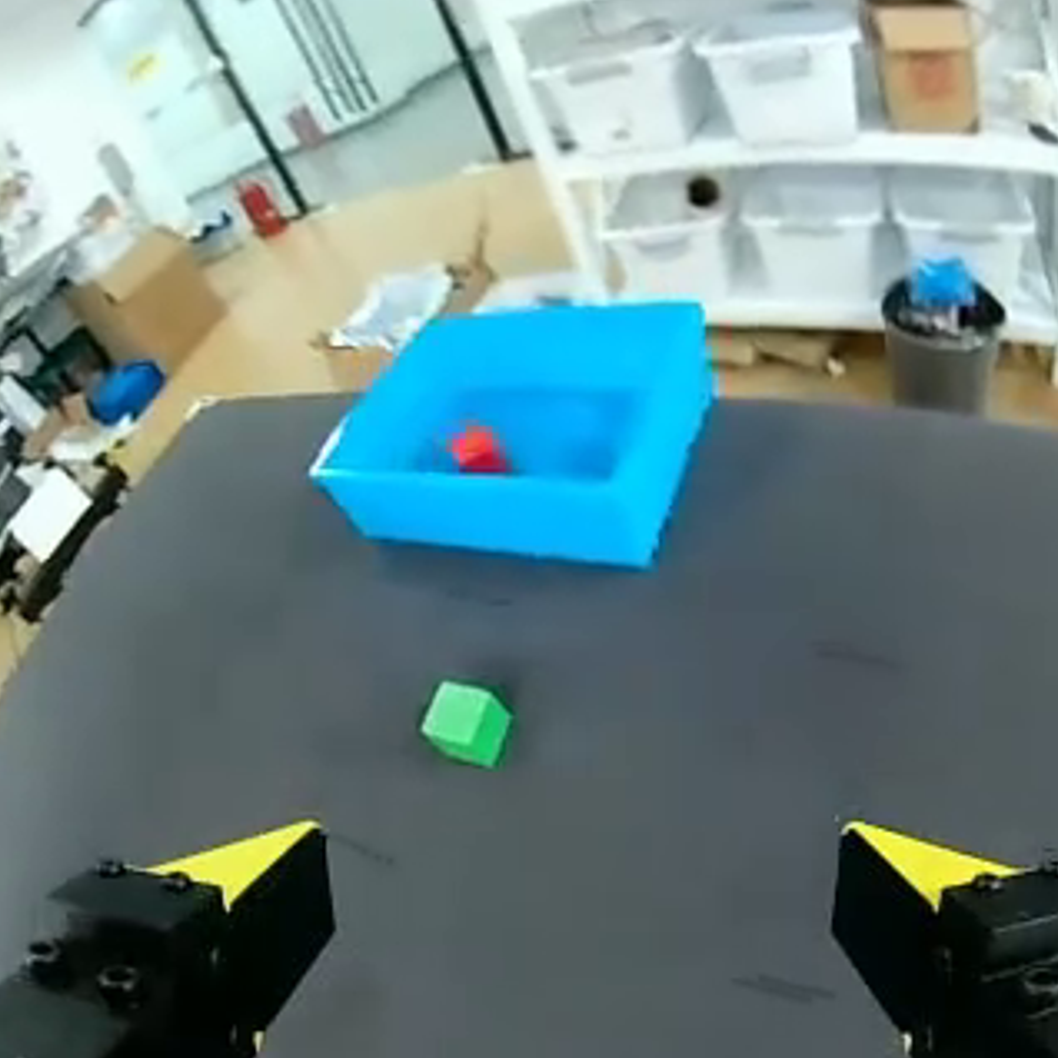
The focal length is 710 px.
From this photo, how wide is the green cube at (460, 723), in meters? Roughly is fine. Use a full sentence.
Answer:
The true width of the green cube at (460, 723) is 0.04m.
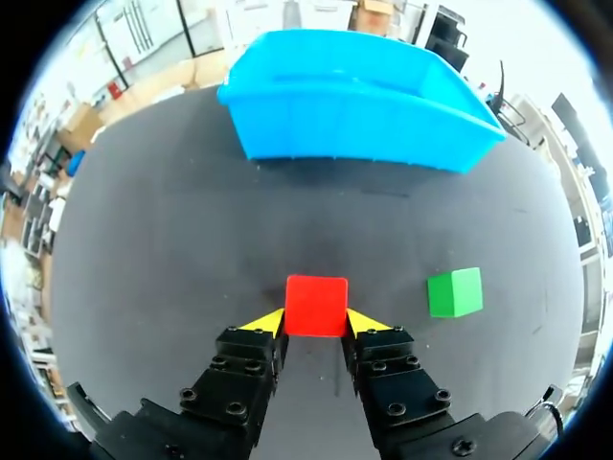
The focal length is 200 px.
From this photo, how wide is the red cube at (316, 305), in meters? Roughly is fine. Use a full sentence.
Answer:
The true width of the red cube at (316, 305) is 0.03m.
